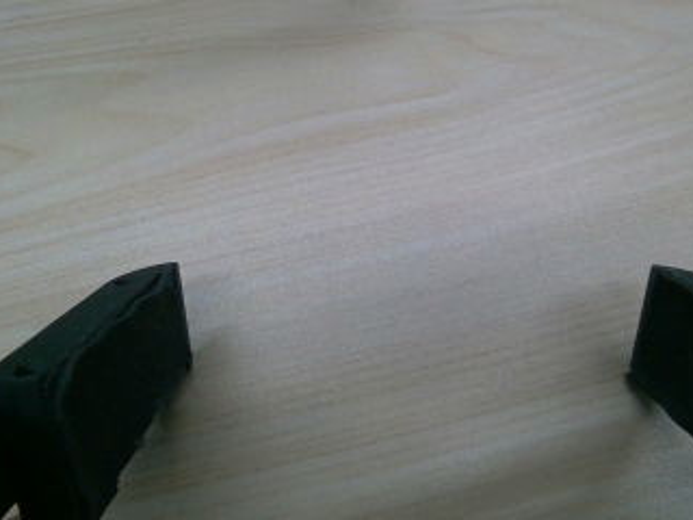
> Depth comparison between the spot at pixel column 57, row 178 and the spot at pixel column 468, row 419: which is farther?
the spot at pixel column 57, row 178
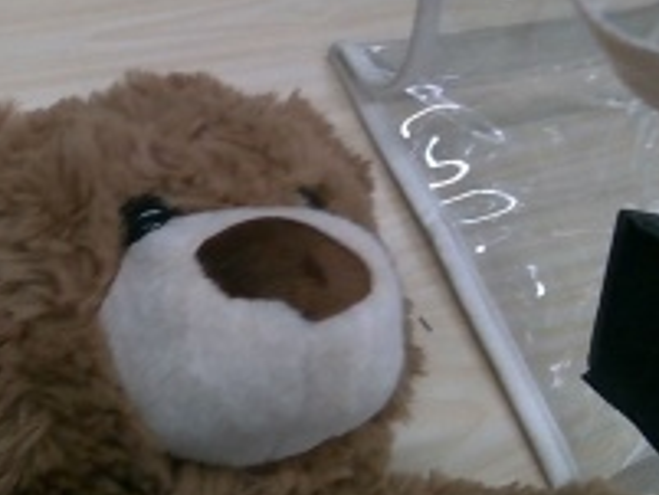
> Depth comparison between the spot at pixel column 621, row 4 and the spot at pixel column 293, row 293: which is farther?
the spot at pixel column 621, row 4
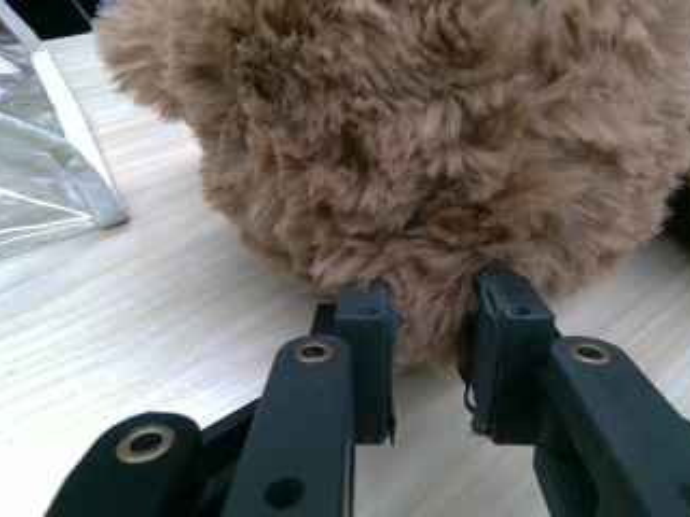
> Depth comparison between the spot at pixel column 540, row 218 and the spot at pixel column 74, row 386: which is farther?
the spot at pixel column 74, row 386
